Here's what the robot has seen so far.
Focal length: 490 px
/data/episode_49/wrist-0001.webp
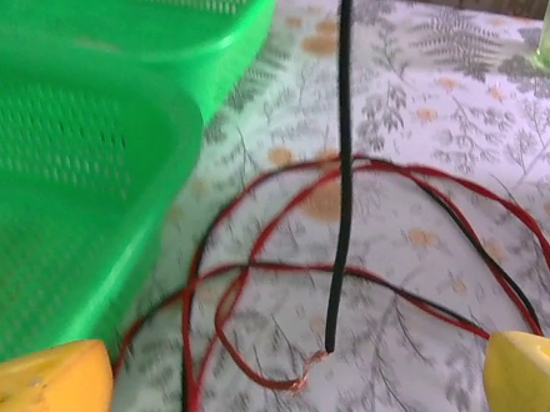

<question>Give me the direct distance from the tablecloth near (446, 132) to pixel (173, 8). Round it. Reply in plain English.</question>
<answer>Pixel (173, 8) lies at a distance from the tablecloth near (446, 132) of about 32 cm.</answer>
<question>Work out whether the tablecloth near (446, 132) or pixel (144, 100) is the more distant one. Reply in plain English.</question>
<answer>Out of the tablecloth near (446, 132) and pixel (144, 100), the one further from the camera is the tablecloth near (446, 132).</answer>
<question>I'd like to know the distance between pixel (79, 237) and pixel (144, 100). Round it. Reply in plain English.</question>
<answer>The distance separating pixel (79, 237) and pixel (144, 100) is roughly 10 cm.</answer>
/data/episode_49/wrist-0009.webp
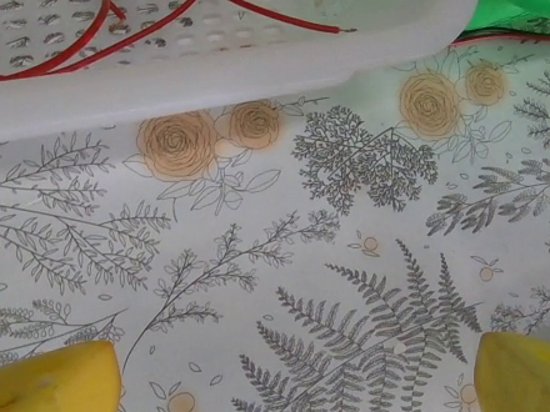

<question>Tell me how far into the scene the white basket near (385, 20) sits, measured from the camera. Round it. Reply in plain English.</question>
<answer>The white basket near (385, 20) sits 17 cm from the camera.</answer>
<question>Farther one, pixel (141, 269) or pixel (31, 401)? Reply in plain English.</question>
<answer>Depth comparison of pixel (141, 269) and pixel (31, 401): the farther is pixel (141, 269).</answer>
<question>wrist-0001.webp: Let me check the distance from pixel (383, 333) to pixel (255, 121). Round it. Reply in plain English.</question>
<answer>Pixel (255, 121) lies at a distance from pixel (383, 333) of about 21 cm.</answer>
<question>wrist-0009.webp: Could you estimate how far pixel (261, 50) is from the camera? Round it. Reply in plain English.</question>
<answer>From the lens, pixel (261, 50) is about 15 cm away.</answer>
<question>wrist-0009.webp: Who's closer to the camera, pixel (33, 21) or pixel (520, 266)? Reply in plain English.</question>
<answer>Of pixel (33, 21) and pixel (520, 266), the one in front from the camera's view is pixel (33, 21).</answer>
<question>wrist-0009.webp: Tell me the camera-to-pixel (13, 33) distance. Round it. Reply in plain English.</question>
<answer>Measured from the camera, pixel (13, 33) is 23 cm away.</answer>
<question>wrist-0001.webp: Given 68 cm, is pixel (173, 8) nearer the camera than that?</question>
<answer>Yes.</answer>
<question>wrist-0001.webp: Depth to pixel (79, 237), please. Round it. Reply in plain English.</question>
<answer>From the lens, pixel (79, 237) is about 31 cm away.</answer>
